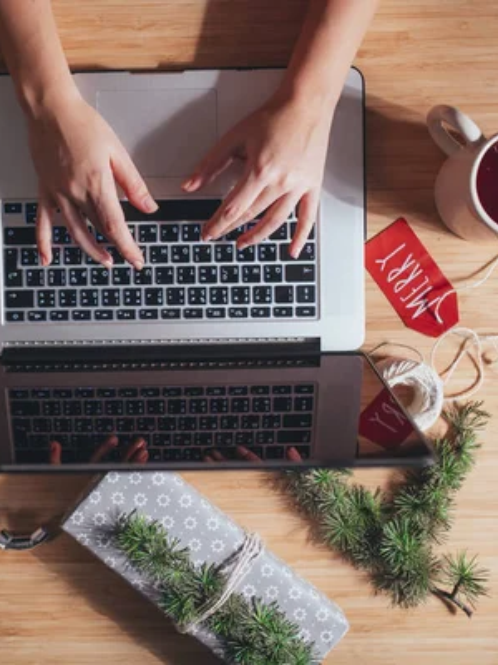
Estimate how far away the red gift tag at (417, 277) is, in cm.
92.0
